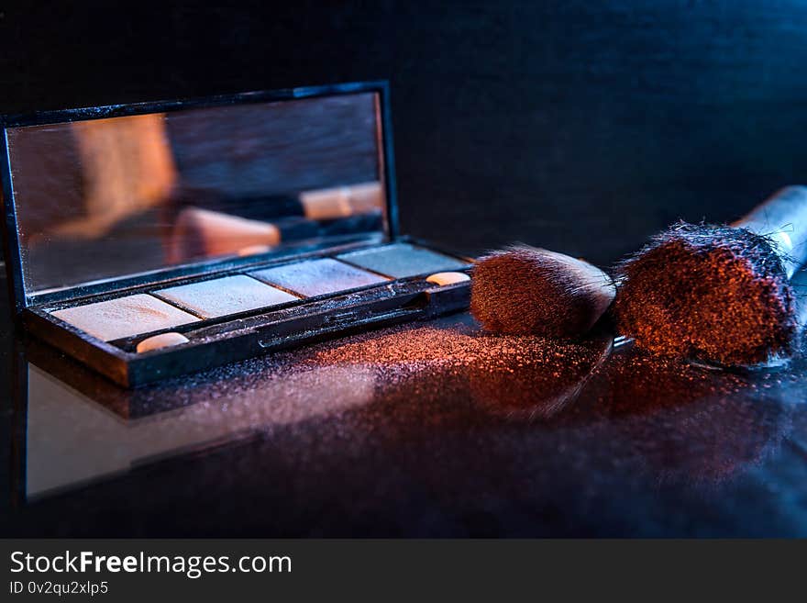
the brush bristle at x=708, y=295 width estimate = 0.03 m.
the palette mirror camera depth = 0.33 m.
